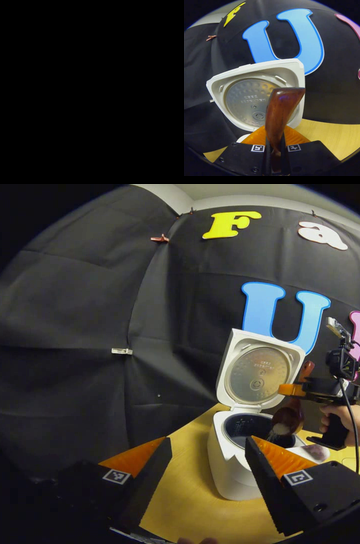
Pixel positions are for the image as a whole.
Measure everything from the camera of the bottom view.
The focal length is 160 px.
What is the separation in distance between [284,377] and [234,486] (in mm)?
371

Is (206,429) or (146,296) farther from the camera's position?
(146,296)

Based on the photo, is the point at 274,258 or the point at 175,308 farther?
the point at 175,308

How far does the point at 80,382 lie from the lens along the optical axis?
0.559m

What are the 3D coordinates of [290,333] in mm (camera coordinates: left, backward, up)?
(-384, -457, 129)

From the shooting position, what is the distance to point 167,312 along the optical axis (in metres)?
0.725

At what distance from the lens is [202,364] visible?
709 mm

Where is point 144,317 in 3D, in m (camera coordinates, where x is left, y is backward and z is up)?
(0.172, -0.711, 0.243)

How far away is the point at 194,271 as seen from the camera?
61.9 cm

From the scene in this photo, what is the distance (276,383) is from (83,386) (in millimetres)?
715

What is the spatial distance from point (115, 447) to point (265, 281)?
43.79 inches

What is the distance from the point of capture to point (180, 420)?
33.32 inches

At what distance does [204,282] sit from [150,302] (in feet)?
0.889

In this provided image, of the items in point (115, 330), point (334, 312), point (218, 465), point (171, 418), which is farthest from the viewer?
point (171, 418)

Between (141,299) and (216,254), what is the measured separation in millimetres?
414

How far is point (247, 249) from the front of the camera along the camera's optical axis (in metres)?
0.460

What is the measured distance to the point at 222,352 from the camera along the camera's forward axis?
0.631 m

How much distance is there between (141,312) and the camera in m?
0.700

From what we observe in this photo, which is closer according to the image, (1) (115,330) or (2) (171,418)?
(1) (115,330)

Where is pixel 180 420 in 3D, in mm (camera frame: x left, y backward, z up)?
(11, -847, -360)

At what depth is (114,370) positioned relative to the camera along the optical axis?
67.3 cm

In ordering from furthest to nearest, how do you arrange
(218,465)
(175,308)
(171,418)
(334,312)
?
(171,418) → (175,308) → (334,312) → (218,465)

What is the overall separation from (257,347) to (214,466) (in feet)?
1.177
